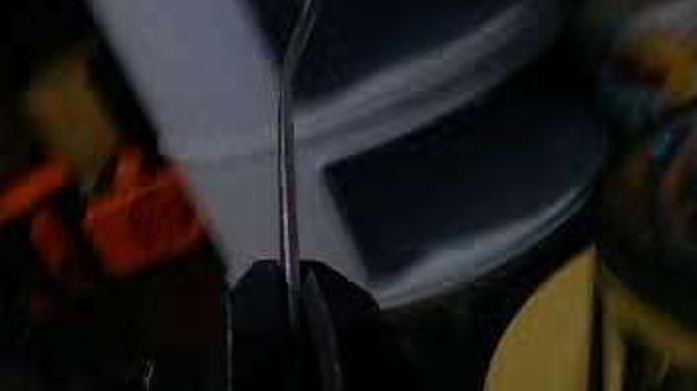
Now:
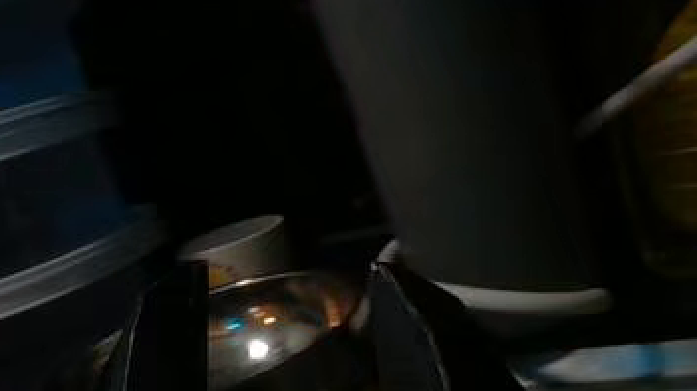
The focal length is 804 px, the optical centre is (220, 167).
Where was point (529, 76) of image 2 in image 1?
out of view
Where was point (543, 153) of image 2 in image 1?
out of view
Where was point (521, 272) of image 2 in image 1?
out of view
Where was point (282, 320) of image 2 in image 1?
out of view
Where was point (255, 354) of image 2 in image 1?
out of view
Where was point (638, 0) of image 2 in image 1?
out of view
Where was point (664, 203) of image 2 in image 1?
out of view
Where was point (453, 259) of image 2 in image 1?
out of view
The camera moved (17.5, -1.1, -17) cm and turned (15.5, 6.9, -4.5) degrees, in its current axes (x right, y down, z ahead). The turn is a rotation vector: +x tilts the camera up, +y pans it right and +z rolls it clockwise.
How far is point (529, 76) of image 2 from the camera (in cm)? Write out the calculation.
Match in image 1: out of view, so can't triangulate
Depth ≈ 43.5 cm
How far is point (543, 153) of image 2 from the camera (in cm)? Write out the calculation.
Match in image 1: out of view, so can't triangulate
Depth ≈ 43.9 cm
